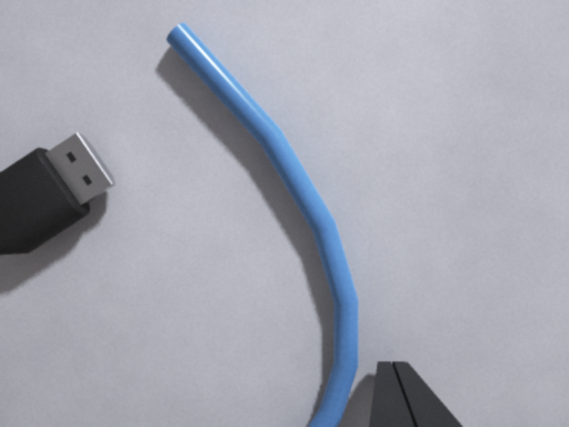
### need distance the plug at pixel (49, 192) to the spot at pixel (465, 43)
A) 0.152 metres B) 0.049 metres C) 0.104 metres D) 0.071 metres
C) 0.104 metres

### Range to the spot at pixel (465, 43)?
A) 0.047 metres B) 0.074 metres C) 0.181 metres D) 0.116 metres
D) 0.116 metres

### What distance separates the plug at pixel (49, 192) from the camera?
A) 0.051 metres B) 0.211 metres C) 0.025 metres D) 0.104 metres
D) 0.104 metres

